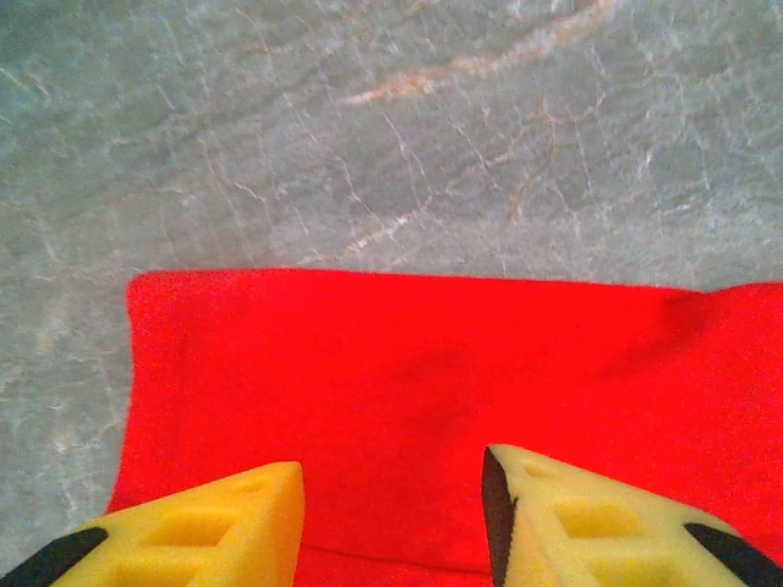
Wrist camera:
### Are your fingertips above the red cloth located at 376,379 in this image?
No

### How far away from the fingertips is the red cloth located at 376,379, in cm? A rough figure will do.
Approx. 7cm

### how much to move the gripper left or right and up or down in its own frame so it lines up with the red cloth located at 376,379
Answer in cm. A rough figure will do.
1cm left / 2cm down

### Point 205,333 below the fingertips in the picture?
No

